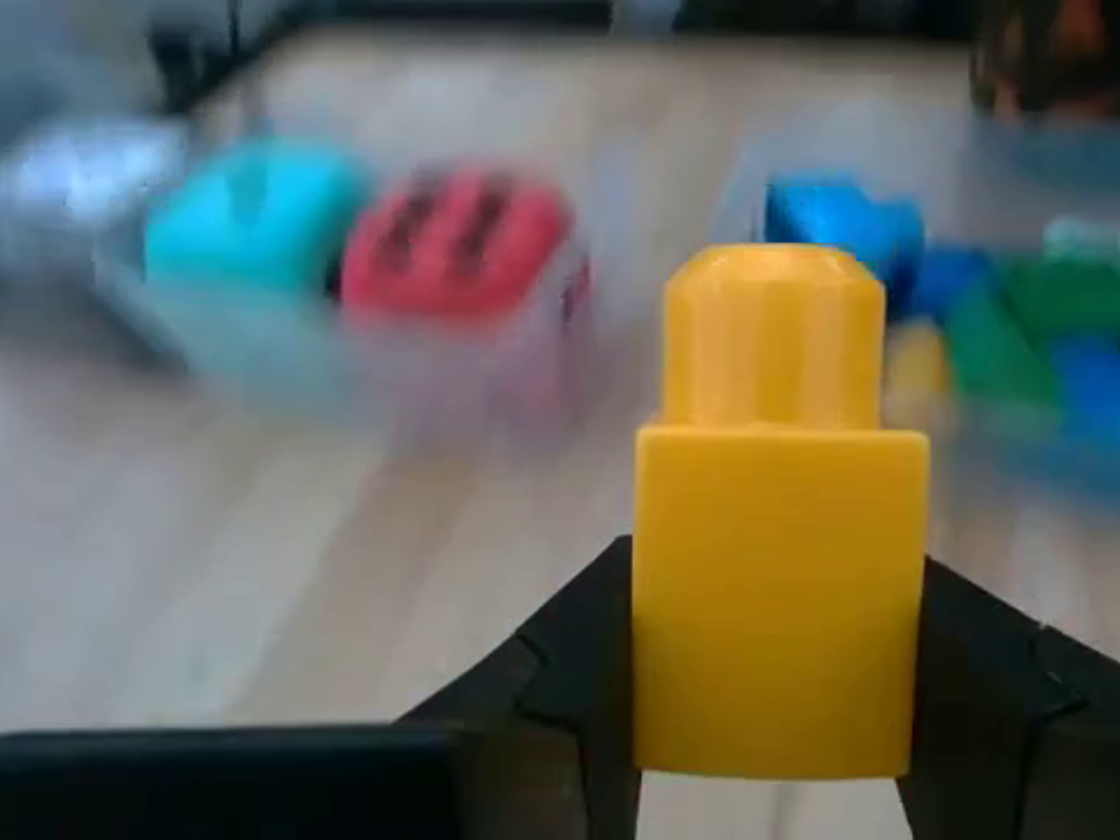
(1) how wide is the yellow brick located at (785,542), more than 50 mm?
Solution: No.
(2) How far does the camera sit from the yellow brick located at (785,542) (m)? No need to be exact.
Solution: Approx. 0.08 m.
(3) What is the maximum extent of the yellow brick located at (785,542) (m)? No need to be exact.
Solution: Approx. 0.06 m.
